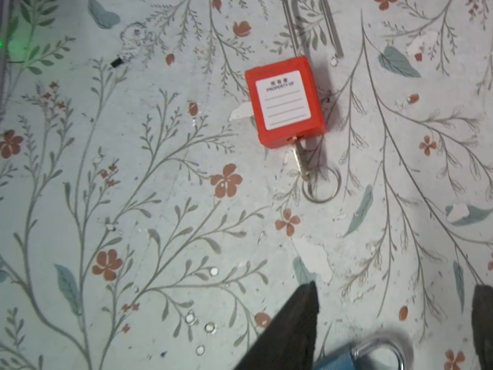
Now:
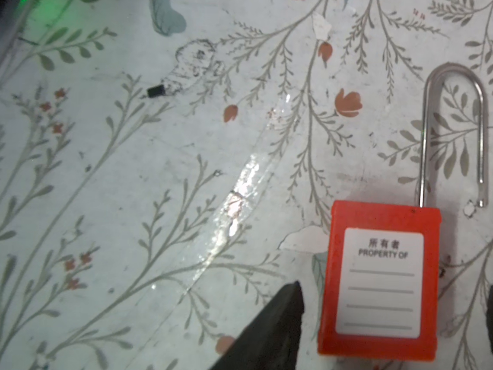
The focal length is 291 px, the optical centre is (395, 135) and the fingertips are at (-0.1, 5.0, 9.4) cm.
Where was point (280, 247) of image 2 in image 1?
[229, 119]
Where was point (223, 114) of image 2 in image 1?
[166, 61]
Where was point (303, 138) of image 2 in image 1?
[221, 58]
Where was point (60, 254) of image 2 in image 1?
[96, 171]
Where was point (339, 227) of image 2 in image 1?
[252, 82]
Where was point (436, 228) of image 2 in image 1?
[306, 66]
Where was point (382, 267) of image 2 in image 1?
[281, 93]
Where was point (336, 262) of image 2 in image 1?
[256, 98]
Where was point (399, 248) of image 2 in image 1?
[288, 81]
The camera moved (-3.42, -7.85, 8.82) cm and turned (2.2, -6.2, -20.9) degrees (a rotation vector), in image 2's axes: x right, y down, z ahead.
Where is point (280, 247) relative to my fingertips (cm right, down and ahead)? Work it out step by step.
In image 1: (229, 119)
Lens distortion: small
Without the rotation = (229, 119) rotated by (-2.2, 6.2, 20.9) degrees = (282, 81)
Parallax in y = 81 - 247 = -166 px
Pixels from centre = 81 - 135 = -54 px
Depth = (focal length × move down - pixels from centre × move ahead) / parallax = (291 × (-7.85) - (-54) × 8.82) / (-166) = (-2284.35 - (-476.28)) / (-166) = -1808.07 / (-166) = 10.9 cm
Right of the camera ≈ -4.3 cm
Down from the camera ≈ 3.9 cm
Offset = (right, down, depth) - fingertips = (-4.3, 3.9, 10.9) - (-0.1, 5.0, 9.4) = (-4.2, -1.1, 1.5) cm
Is that point where the fingertips would close? no
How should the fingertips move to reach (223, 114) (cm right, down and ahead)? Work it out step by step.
In image 1: (166, 61)
Lens distortion: small
Without the rotation = (166, 61) rotated by (-2.2, 6.2, 20.9) degrees = (250, 12)
Parallax in y = 12 - 114 = -102 px
Pixels from centre = 12 - 135 = -123 px
Depth = (focal length × move down - pixels from centre × move ahead) / parallax = (291 × (-7.85) - (-123) × 8.82) / (-102) = (-2284.35 - (-1084.86)) / (-102) = -1199.49 / (-102) = 11.8 cm
Right of the camera = (x - centre x) × depth / focal length = (223 - 395) × 11.8 / 291 = -7.0 cm
Down from the camera = (y - centre y) × depth / focal length = (114 - 135) × 11.8 / 291 = -0.9 cm
Offset = (right, down, depth) - fingertips = (-7.0, -0.9, 11.8) - (-0.1, 5.0, 9.4) = (-6.9, -5.9, 2.4) cm
Is that point where the fingertips would close? no
